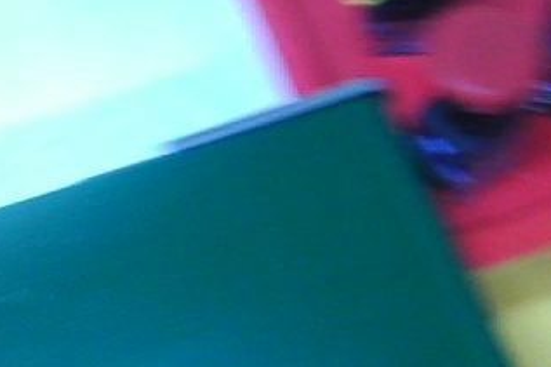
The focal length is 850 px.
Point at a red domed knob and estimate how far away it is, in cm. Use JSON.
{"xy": [485, 51], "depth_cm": 28.1}
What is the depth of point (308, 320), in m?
0.261
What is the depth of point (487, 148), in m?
0.310
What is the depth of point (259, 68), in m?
0.381
